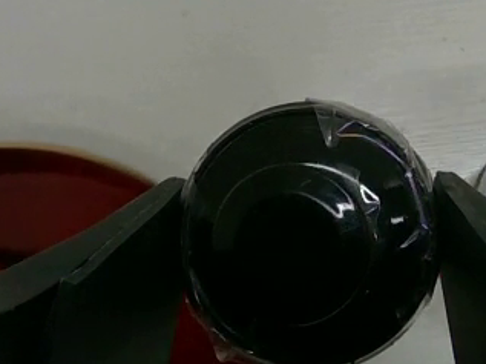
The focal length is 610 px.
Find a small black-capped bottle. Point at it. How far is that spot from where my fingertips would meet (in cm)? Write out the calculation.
Where the fingertips would meet: pixel (312, 189), depth ≈ 14.9 cm
Small black-capped bottle: pixel (310, 260), depth ≈ 11.0 cm
Ahead = object depth - fingertip depth = 11.0 - 14.9 = -3.9 cm
Right of the fingertips ≈ 0.1 cm
Down from the fingertips ≈ 0.8 cm
Straight-line distance = sqrt(ahead^2 + right^2 + down^2) = sqrt((-3.9)^2 + 0.1^2 + 0.8^2) = 4.0 cm
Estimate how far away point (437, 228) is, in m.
0.137
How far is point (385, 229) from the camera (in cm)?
11.4
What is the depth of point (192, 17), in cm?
31.9
